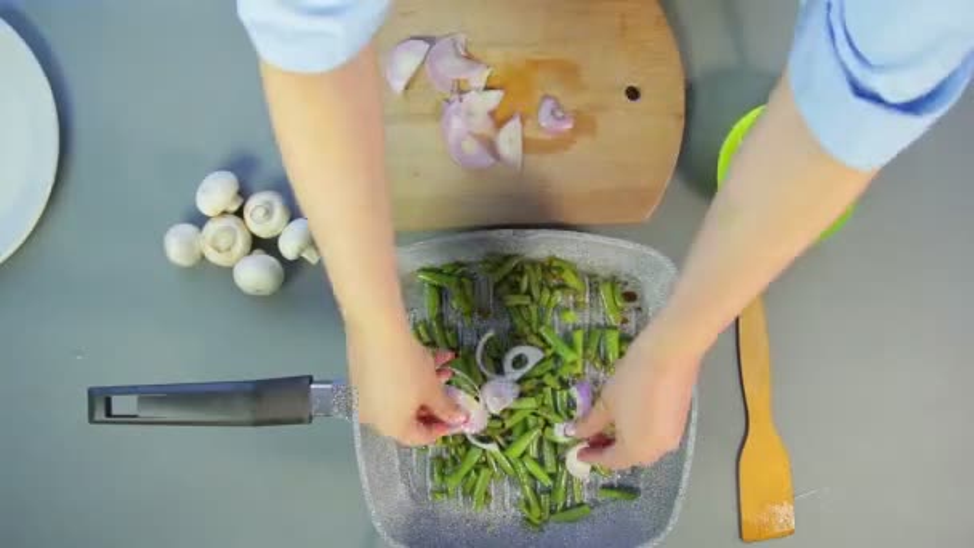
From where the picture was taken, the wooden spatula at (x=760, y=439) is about one hundred eight centimetres away.
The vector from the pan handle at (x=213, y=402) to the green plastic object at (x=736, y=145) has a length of forty-six centimetres.
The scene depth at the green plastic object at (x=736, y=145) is one hundred eight centimetres.
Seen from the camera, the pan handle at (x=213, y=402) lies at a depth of ninety-six centimetres.
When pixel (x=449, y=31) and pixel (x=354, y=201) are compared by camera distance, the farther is pixel (x=449, y=31).
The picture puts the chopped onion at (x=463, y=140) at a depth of one hundred eight centimetres.
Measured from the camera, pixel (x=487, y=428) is one hundred five centimetres away.
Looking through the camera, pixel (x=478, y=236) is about one hundred seven centimetres away.
